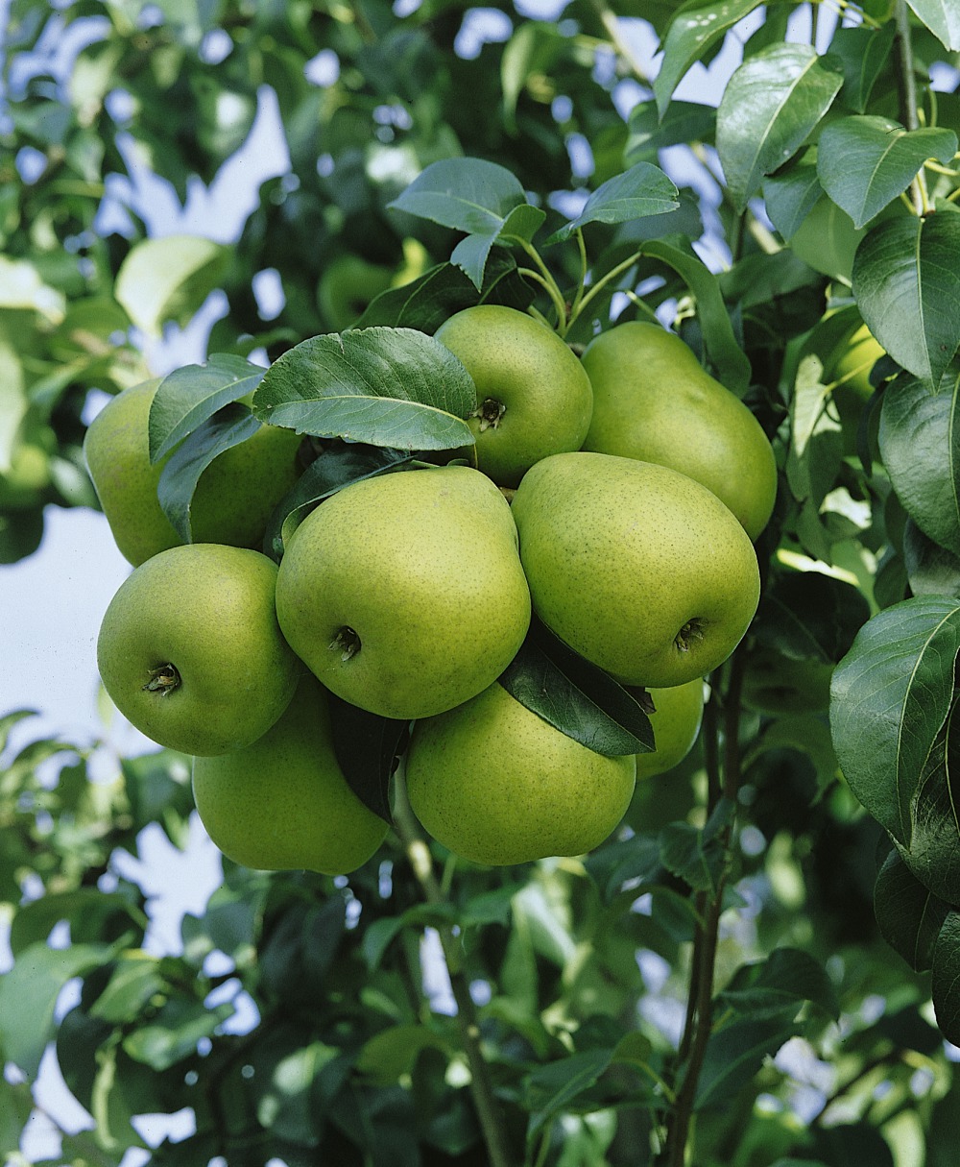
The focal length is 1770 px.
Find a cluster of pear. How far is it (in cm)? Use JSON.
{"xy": [444, 600], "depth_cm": 48.5}
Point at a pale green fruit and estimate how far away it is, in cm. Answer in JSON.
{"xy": [405, 590], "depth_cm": 48.3}
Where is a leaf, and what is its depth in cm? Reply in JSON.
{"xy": [370, 390], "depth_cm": 53.1}
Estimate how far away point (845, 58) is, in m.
0.644
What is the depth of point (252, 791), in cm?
54.6
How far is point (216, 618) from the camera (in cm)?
50.6
